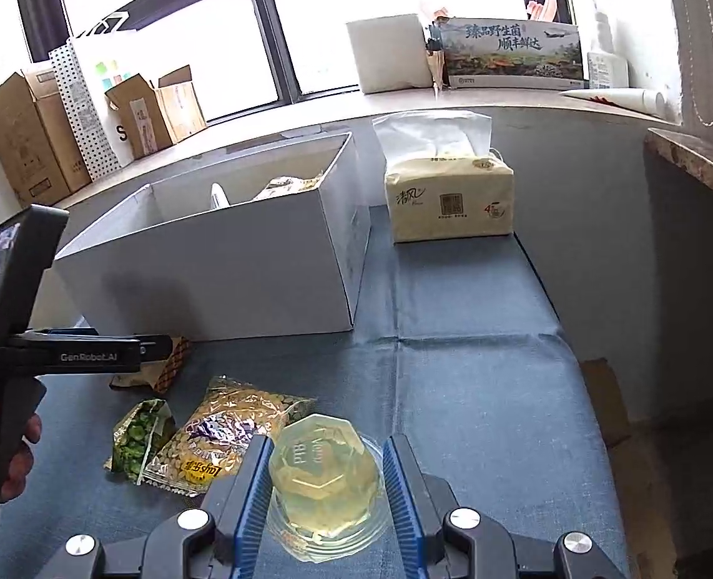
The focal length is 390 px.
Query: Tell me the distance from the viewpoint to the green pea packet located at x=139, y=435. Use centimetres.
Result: 21.2 cm
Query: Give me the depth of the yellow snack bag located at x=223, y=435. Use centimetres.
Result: 21.4 cm
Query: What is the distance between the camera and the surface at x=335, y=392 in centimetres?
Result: 25.5 cm
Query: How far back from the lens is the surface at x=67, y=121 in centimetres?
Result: 69.6 cm
